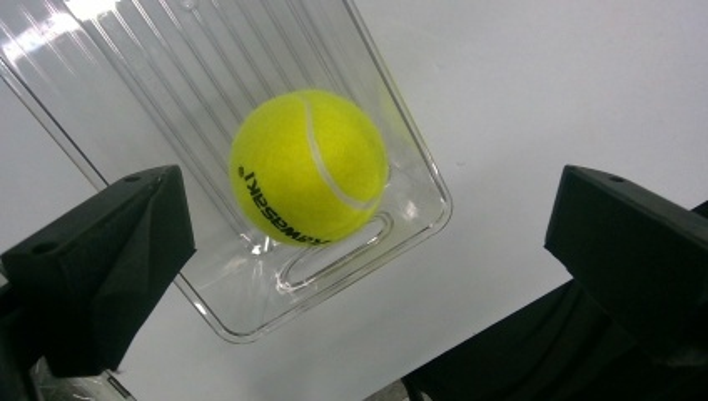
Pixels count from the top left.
sensor-to-tennis ball located at <308, 162> distance: 129 mm
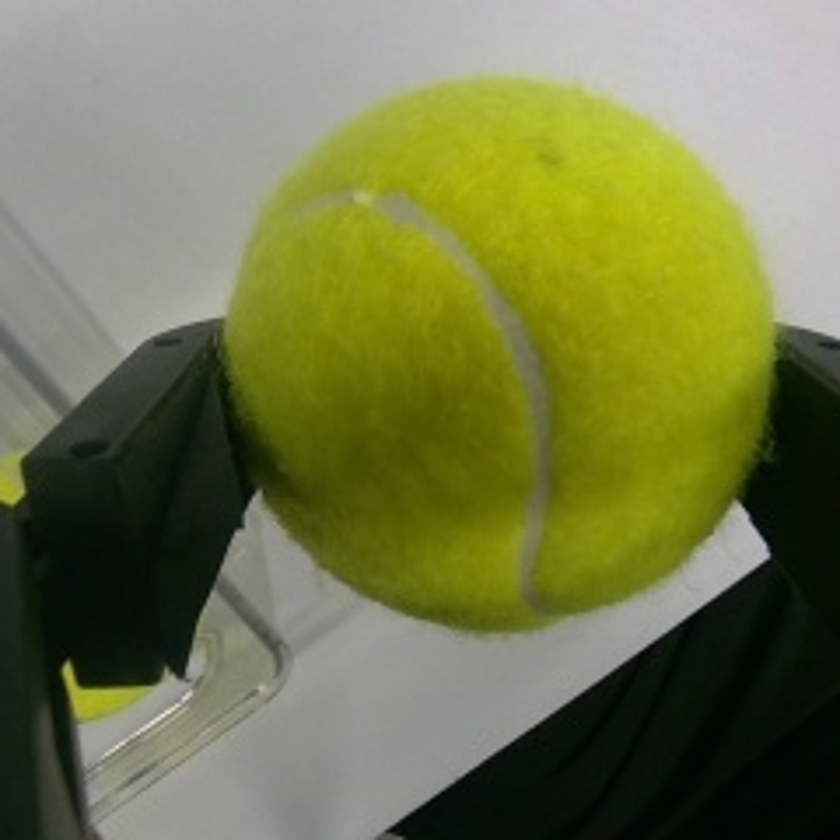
sensor-to-fuzzy yellow-green tennis ball located at <498, 334> distance: 79 mm
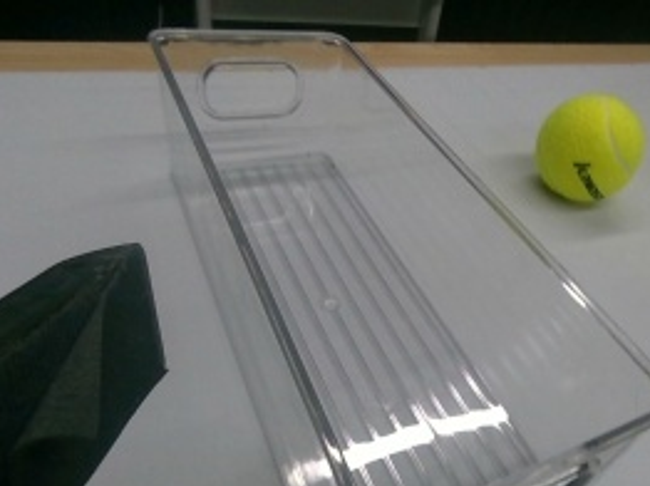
sensor-to-tennis ball located at <589, 137> distance: 312 mm
